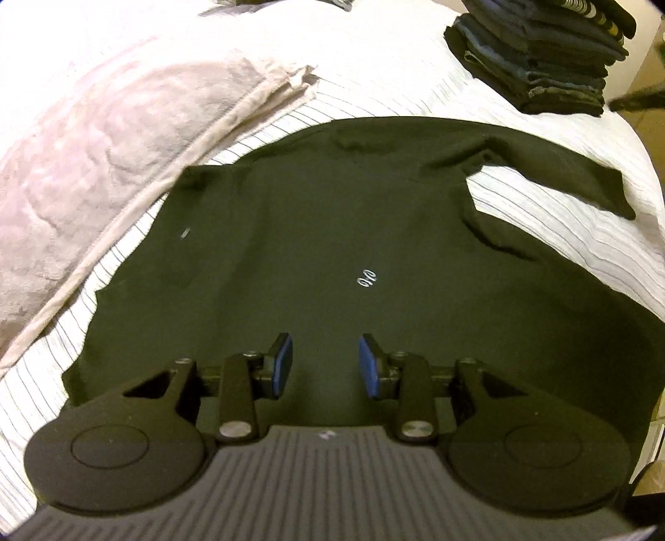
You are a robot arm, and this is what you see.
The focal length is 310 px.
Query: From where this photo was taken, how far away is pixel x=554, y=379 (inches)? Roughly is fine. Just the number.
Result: 8
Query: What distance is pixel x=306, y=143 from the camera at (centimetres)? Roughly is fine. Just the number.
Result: 31
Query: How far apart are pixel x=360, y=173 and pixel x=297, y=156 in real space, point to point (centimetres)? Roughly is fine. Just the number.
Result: 7
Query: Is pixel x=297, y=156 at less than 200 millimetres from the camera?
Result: no
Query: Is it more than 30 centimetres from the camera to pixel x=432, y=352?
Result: no
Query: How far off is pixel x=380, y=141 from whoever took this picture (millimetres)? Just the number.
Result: 308
